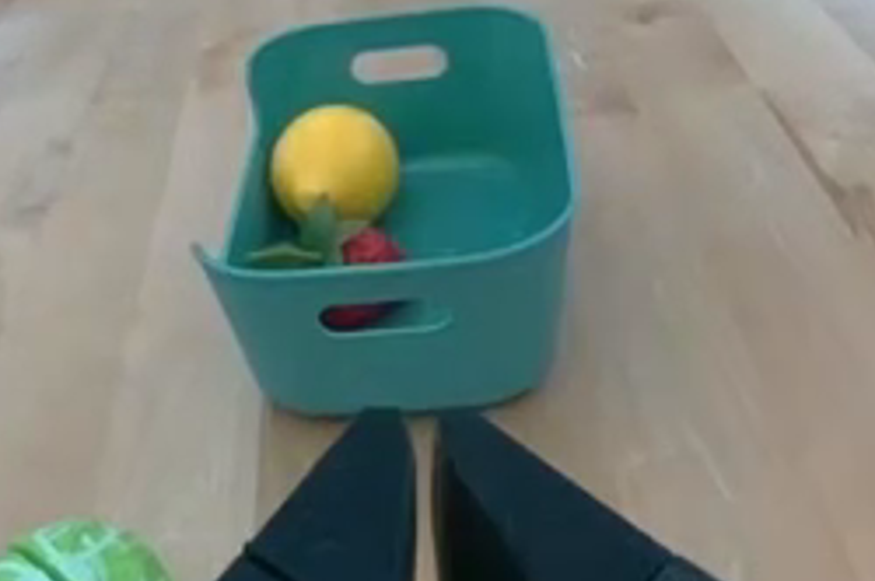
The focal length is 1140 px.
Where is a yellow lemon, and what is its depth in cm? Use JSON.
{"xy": [334, 159], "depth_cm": 37.5}
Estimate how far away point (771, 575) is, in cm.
25.8
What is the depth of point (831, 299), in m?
0.332
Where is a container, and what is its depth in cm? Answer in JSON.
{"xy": [449, 71], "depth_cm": 40.5}
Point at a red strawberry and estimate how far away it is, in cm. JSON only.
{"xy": [372, 313], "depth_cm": 30.2}
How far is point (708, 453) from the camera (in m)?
0.293
